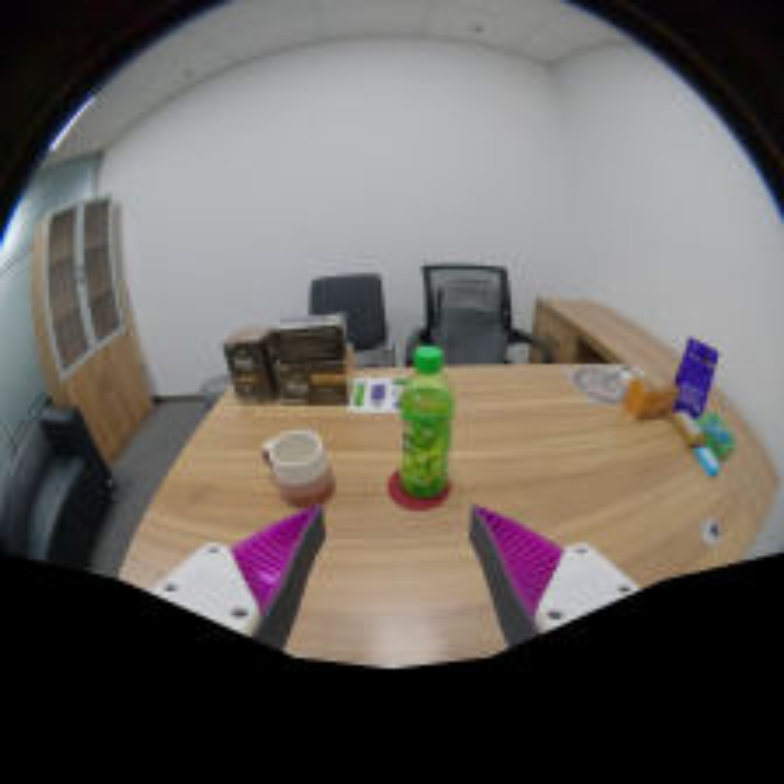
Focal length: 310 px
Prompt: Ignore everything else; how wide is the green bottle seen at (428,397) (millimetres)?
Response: 52

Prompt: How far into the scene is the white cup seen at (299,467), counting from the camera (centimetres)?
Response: 35.5

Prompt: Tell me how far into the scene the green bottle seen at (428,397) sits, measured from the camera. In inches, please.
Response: 13.0

